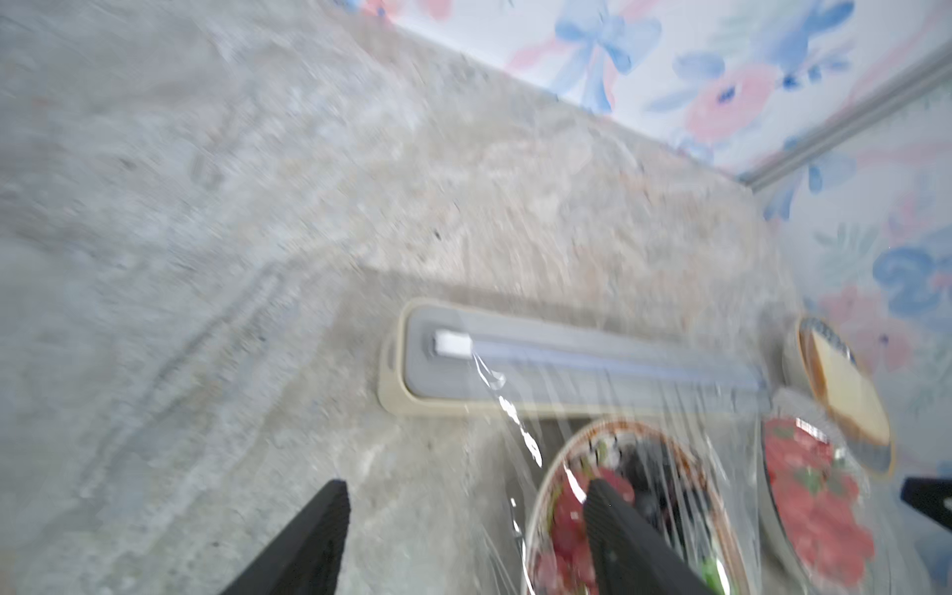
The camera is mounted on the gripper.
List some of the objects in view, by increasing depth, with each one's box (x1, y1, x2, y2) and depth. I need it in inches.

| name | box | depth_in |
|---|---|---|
| bowl of fruit | [521, 417, 750, 595] | 9.4 |
| bowl of red fruit | [759, 412, 889, 595] | 12.2 |
| bowl with bread | [783, 316, 895, 476] | 17.0 |

